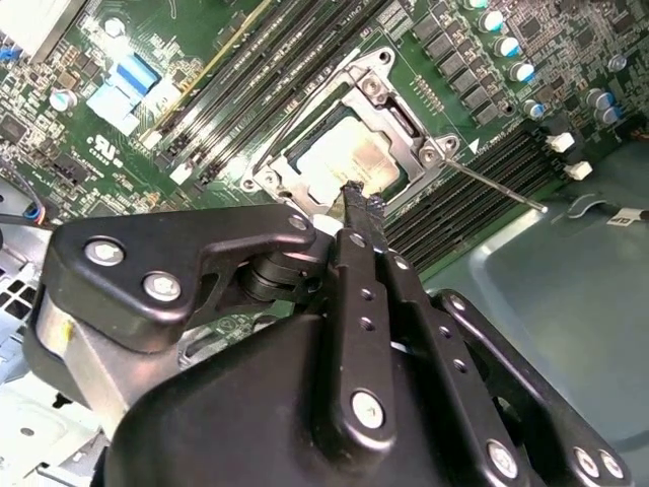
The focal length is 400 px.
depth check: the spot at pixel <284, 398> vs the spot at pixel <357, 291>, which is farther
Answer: the spot at pixel <357, 291>
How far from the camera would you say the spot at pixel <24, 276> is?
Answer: 25.8 centimeters
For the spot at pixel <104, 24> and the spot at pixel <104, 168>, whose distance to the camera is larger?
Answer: the spot at pixel <104, 168>
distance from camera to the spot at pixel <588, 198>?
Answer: 20.4 centimeters
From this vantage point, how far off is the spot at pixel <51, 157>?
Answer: 21.0 centimeters
